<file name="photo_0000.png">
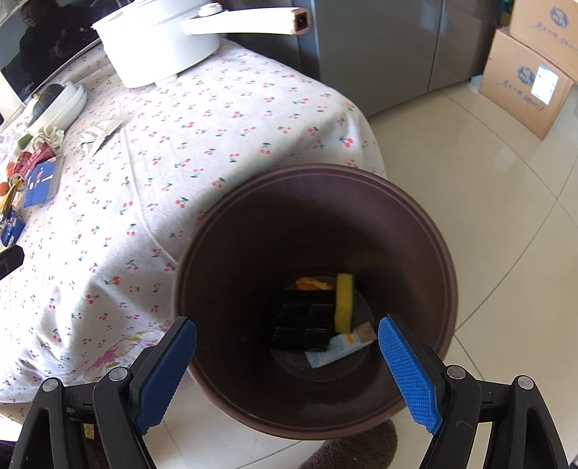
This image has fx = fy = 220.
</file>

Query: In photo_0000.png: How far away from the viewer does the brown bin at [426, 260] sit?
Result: About 227 mm
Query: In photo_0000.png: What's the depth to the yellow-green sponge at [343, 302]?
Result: About 399 mm
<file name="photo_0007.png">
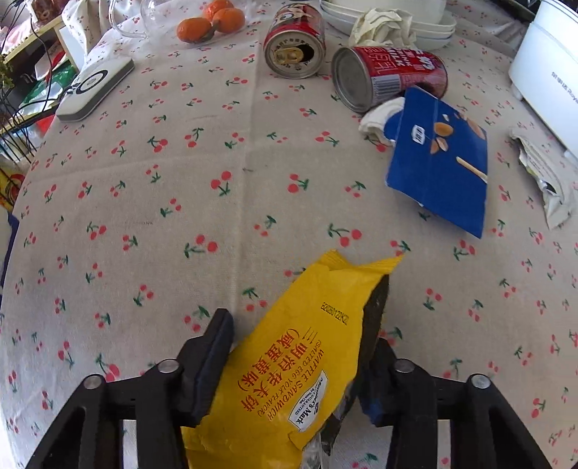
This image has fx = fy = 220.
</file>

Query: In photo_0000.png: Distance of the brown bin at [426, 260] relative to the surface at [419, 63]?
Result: About 634 mm
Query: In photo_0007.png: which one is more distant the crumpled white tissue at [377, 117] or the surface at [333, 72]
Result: The surface at [333, 72]
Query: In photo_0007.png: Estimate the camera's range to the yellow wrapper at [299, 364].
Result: About 80 mm
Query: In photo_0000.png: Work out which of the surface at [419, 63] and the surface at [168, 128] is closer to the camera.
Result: The surface at [168, 128]
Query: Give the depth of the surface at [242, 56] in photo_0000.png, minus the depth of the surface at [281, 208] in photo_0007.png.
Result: 241 mm
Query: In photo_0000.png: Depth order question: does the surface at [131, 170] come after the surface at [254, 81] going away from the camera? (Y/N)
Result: N
